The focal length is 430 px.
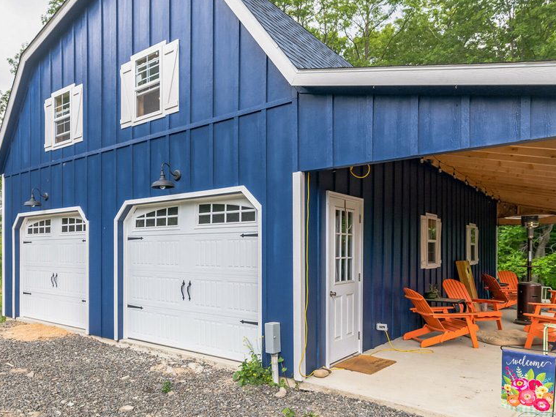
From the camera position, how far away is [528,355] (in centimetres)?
312

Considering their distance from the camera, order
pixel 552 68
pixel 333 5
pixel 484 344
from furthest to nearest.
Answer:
pixel 333 5 > pixel 484 344 > pixel 552 68

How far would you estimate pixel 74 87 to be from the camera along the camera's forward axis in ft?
26.6

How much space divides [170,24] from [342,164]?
376cm

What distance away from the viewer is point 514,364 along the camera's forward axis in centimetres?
315

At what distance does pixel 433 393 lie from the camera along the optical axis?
405 cm

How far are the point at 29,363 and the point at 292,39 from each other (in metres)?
5.67

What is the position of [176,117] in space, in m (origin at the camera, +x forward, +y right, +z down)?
(6.15, -1.43, -1.30)

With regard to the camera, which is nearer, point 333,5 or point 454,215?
point 454,215

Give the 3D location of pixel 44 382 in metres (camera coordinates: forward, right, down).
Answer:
(5.13, -2.70, 2.02)

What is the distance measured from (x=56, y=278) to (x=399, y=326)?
21.4 ft

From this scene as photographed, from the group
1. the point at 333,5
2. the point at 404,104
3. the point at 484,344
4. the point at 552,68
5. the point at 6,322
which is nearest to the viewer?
the point at 552,68

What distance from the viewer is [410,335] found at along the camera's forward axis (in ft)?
20.2

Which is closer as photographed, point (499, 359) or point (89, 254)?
point (499, 359)

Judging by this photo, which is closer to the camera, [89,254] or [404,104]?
[404,104]

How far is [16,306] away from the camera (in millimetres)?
9653

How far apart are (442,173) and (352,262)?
3.58 m

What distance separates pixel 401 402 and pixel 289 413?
1.03m

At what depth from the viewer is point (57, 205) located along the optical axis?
27.6ft

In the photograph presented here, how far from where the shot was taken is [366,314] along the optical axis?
5679mm

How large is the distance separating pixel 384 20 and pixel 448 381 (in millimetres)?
16402

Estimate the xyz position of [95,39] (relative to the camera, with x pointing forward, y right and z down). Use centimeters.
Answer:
(768, -320, -297)

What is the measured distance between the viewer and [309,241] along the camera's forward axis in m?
4.70
